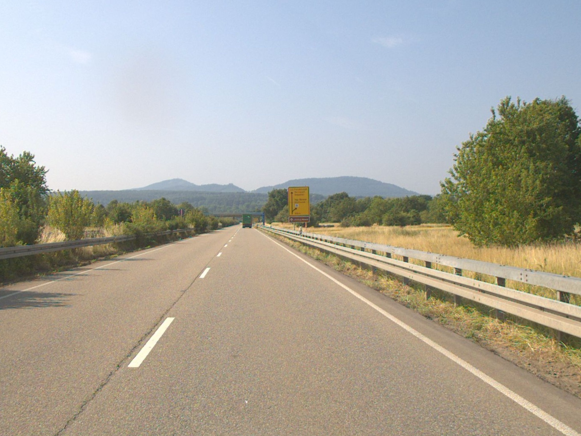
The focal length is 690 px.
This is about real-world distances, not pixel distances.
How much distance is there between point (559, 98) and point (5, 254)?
1843 inches

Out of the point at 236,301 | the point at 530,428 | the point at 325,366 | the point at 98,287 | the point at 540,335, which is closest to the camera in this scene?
the point at 530,428

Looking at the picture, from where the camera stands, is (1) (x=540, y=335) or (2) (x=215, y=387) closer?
(2) (x=215, y=387)

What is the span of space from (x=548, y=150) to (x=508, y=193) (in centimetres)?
943

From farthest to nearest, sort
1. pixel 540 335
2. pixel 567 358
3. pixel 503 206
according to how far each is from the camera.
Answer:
pixel 503 206, pixel 540 335, pixel 567 358

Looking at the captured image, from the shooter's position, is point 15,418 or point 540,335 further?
point 540,335

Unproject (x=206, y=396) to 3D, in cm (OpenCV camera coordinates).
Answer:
(-74, 150, 603)

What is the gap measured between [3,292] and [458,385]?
436 inches

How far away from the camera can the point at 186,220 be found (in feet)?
247

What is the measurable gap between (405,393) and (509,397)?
2.98 feet

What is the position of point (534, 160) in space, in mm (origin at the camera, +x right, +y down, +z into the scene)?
(15003, -3384, 42929)

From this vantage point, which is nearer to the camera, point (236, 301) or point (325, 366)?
point (325, 366)

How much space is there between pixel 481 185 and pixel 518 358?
108 ft

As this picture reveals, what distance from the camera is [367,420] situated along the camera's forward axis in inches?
215

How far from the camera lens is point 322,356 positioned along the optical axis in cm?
787

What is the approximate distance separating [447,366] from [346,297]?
6.79 metres

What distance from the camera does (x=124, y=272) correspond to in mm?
20228

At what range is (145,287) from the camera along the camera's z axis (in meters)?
15.9

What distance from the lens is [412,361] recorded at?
766cm

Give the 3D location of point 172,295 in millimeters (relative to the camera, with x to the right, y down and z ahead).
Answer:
(-2460, 1545, 14217)

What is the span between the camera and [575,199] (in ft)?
175

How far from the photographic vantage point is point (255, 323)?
10.5m

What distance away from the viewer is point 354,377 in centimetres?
689
